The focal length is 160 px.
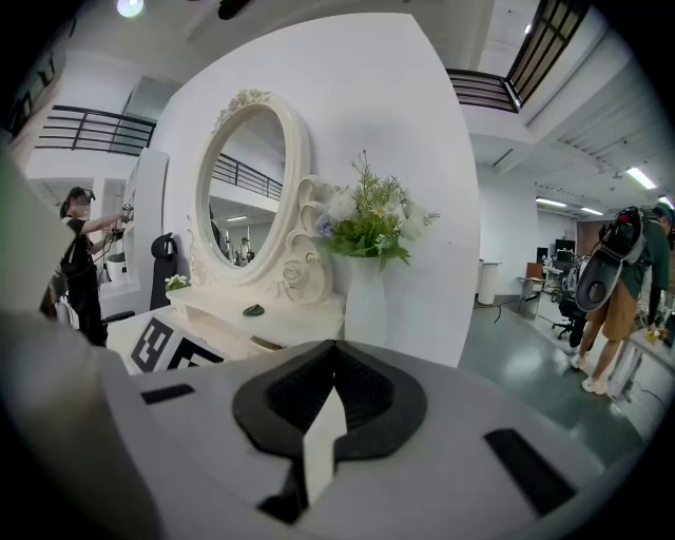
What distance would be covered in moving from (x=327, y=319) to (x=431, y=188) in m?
0.384

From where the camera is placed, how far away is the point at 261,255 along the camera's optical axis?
409mm

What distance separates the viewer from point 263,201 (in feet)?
1.522

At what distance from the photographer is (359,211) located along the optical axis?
21.5 centimetres

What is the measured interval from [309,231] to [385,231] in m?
0.198

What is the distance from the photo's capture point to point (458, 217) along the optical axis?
0.297 metres

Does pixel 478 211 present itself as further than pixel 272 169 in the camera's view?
No

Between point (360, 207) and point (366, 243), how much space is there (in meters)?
0.067

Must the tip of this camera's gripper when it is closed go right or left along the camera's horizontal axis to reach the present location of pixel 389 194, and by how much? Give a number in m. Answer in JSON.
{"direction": "right", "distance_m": 0.079}

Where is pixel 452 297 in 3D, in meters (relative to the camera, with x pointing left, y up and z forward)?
(-0.267, -0.080, 0.318)

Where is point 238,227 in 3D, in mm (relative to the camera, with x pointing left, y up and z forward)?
(356, 130, 511)

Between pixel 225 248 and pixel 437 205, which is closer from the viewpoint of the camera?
pixel 437 205

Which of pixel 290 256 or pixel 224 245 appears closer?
pixel 290 256

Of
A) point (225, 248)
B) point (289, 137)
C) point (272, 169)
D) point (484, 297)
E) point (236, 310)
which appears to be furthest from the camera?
point (484, 297)

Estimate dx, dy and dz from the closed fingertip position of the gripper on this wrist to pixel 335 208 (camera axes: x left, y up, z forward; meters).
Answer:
(-0.004, 0.129, 0.105)

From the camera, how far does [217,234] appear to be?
1.800 feet

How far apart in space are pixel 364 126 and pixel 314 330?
0.500 m

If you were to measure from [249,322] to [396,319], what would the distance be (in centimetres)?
34.8

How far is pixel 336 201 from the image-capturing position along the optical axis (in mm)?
211

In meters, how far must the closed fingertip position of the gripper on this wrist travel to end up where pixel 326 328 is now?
0.234

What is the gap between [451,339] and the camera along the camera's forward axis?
32.3cm

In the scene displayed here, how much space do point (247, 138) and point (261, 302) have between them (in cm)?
59.4

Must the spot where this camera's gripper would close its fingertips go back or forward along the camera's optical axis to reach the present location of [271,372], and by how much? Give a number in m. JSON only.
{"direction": "back", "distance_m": 0.043}

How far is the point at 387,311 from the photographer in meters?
0.367

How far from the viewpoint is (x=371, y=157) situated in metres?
0.336

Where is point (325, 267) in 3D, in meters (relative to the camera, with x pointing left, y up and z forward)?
(0.029, -0.009, 0.370)

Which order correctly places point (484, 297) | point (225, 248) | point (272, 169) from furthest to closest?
point (484, 297)
point (225, 248)
point (272, 169)
